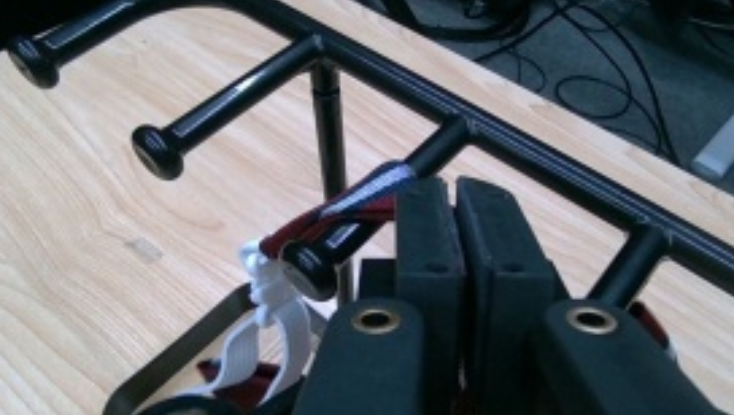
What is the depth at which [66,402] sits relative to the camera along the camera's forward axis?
28.0 centimetres

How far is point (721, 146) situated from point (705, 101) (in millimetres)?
214

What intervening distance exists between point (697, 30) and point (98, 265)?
1.866m

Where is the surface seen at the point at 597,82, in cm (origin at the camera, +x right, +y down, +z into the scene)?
(61.6, -33.4, 152.4)

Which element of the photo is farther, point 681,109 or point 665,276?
point 681,109

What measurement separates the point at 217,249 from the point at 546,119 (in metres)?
0.243

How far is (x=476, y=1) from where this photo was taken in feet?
5.290

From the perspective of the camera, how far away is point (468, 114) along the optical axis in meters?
0.125

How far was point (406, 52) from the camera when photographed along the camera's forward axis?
0.462m

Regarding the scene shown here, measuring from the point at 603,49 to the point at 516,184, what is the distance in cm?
143.8

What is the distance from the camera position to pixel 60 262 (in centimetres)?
33.0

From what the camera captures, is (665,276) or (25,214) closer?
(665,276)

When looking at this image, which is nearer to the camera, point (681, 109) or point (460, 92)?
point (460, 92)

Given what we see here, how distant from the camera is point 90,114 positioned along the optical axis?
0.408m

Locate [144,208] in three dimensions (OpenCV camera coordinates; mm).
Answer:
(-131, 1, 355)

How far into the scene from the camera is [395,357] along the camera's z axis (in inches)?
2.56

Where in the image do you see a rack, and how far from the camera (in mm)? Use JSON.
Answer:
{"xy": [584, 189], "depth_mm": 113}

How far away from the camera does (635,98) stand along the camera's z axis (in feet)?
4.890
